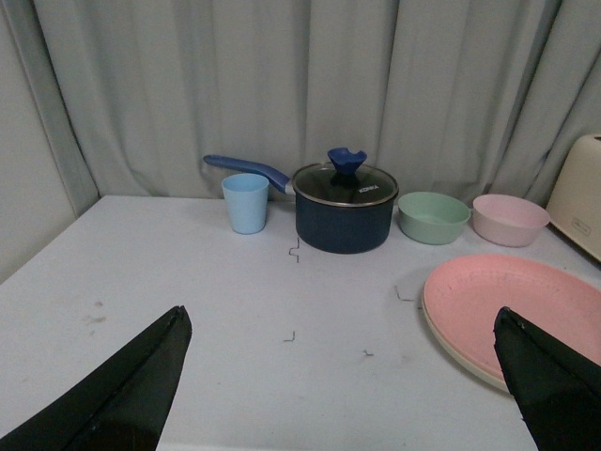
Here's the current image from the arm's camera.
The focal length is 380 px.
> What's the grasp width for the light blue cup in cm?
6.3
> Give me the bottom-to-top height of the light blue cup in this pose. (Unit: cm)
8.3
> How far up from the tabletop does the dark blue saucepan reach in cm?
13.1
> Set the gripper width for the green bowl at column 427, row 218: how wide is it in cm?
11.3
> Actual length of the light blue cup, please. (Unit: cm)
10.1
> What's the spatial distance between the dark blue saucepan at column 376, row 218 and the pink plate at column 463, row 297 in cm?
16.2
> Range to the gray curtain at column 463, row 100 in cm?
60.5
